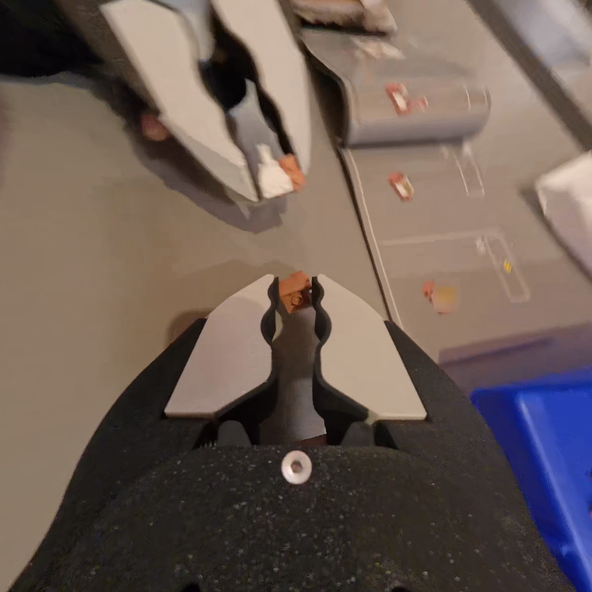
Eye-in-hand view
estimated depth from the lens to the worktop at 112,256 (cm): 16.2
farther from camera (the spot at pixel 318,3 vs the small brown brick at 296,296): spot at pixel 318,3
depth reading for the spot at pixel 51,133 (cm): 18.2
